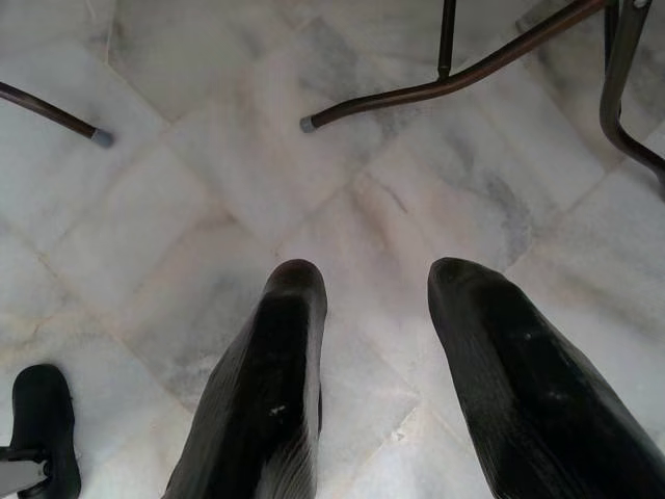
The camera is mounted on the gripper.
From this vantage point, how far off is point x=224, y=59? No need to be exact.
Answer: 76 cm.
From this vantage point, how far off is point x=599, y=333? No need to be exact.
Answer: 65 cm.
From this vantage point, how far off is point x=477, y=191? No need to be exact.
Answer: 70 cm.
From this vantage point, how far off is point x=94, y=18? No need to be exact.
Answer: 78 cm.
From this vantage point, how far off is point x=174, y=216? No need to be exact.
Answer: 68 cm.
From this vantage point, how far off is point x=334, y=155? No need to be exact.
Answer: 71 cm.
